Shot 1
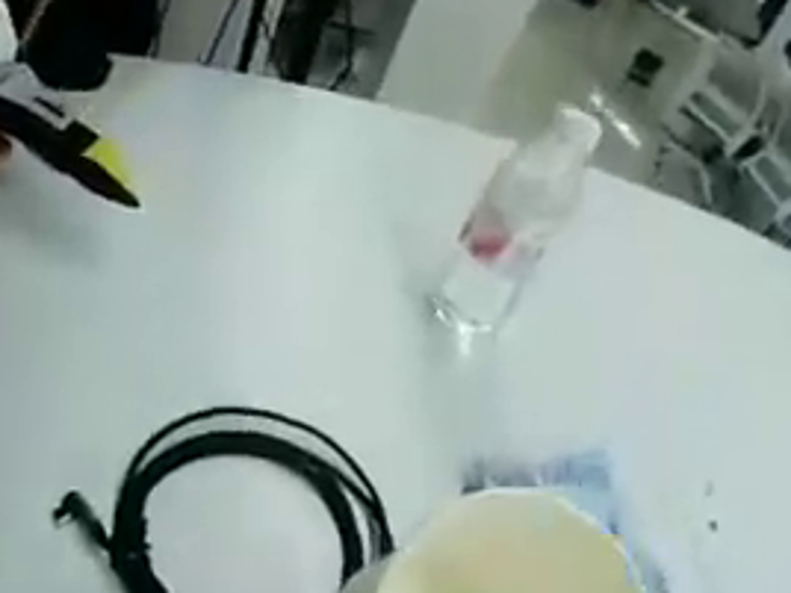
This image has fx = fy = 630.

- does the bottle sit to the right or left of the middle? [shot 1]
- Right
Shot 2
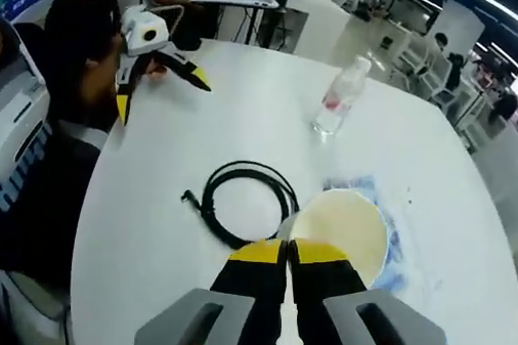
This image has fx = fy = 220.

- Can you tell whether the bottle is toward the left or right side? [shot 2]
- Right
